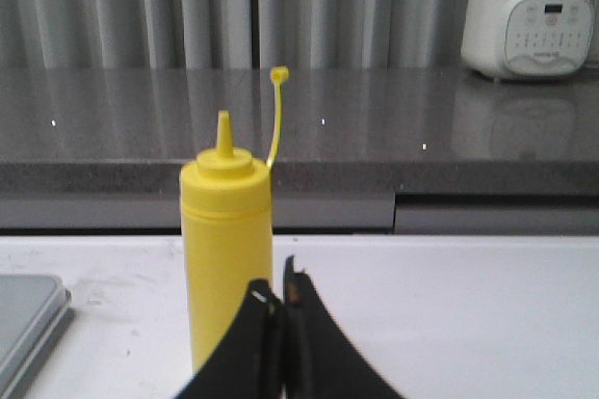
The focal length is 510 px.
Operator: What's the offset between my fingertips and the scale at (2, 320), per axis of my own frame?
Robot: left by 21.4 cm, down by 17.6 cm and forward by 23.8 cm
